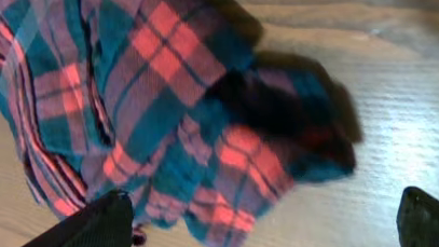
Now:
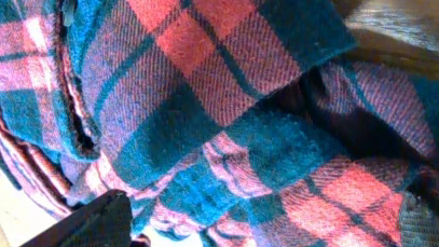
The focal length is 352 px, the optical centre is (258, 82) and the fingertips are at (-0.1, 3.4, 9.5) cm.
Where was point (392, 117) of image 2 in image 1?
[280, 93]
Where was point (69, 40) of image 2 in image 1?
[96, 74]
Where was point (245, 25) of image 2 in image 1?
[196, 50]
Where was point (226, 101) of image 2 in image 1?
[190, 91]
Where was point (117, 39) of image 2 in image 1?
[127, 67]
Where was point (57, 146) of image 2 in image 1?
[83, 149]
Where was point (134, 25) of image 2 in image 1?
[137, 57]
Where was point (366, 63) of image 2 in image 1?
[264, 66]
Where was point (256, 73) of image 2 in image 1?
[203, 74]
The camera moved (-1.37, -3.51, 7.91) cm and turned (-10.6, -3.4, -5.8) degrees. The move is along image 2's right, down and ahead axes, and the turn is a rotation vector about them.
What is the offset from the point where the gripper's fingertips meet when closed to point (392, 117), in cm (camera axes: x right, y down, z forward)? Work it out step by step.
Same point in image 1: (280, 93)
Lens distortion: small
Without the rotation = (280, 93) rotated by (10.6, 3.4, 5.8) degrees = (304, 31)
Disparity in x = 304 − 392 = -88 px
Pixels from centre = 304 − 258 = 46 px
Depth = (focal length × move right − pixels from centre × move ahead) / disparity = (352 × (-1.37) − 46 × 7.91) / (-88) = (-482.24 − 363.86) / (-88) = -846.1 / (-88) = 9.6 cm
Right of the camera = (x − centre x) × depth / focal length = (392 − 258) × 9.6 / 352 = 3.7 cm
Down from the camera = (y − centre y) × depth / focal length = (117 − 82) × 9.6 / 352 = 1.0 cm
Offset = (right, down, depth) − fingertips = (3.7, 1.0, 9.6) − (-0.1, 3.4, 9.5) = (3.8, -2.4, 0.1) cm
Is that point where the fingertips would close? no
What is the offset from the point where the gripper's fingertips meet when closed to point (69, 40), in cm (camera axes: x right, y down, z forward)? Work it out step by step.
Same point in image 1: (96, 74)
Lens distortion: small
Without the rotation = (96, 74) rotated by (10.6, 3.4, 5.8) degrees = (122, -7)
Disparity in x = 122 − 69 = 53 px
Pixels from centre = 122 − 258 = -136 px
Depth = (focal length × move right − pixels from centre × move ahead) / disparity = (352 × (-1.37) − (-136) × 7.91) / 53 = (-482.24 − (-1075.76)) / 53 = 593.52 / 53 = 11.2 cm
Right of the camera = (x − centre x) × depth / focal length = (69 − 258) × 11.2 / 352 = -6.0 cm
Down from the camera = (y − centre y) × depth / focal length = (40 − 82) × 11.2 / 352 = -1.3 cm
Offset = (right, down, depth) − fingertips = (-6.0, -1.3, 11.2) − (-0.1, 3.4, 9.5) = (-5.9, -4.7, 1.7) cm
Is that point where the fingertips would close? no
